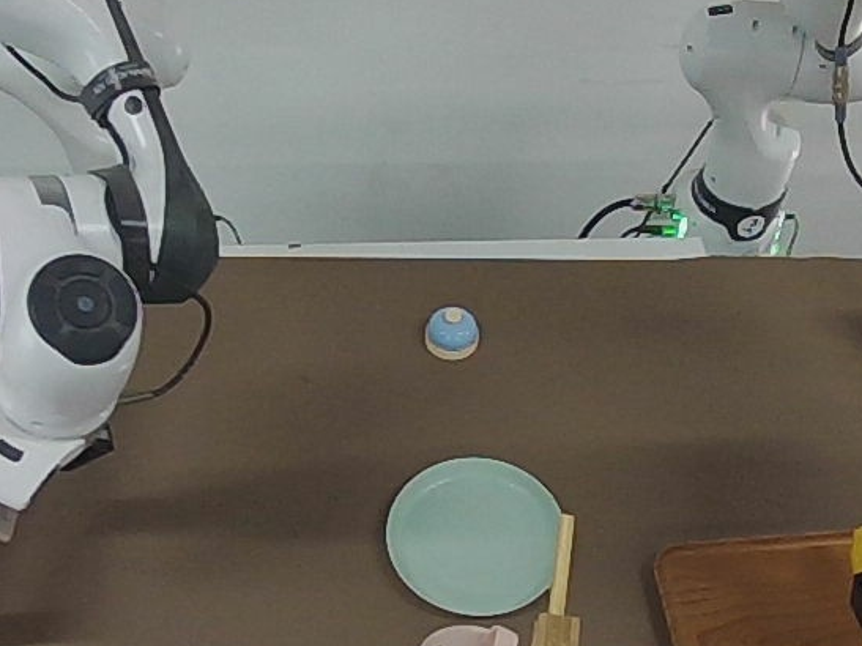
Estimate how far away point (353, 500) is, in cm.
103.2
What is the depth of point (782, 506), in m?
1.03
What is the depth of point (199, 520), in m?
1.02
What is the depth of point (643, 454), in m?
1.08
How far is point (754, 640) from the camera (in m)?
0.94
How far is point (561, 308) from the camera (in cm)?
120.5
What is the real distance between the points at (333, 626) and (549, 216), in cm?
128.9
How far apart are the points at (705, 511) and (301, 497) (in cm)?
43.1
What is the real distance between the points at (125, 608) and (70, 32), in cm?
52.8
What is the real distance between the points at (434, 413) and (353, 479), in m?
0.13
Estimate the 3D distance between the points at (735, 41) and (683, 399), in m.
0.41
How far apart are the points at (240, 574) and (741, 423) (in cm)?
58.0
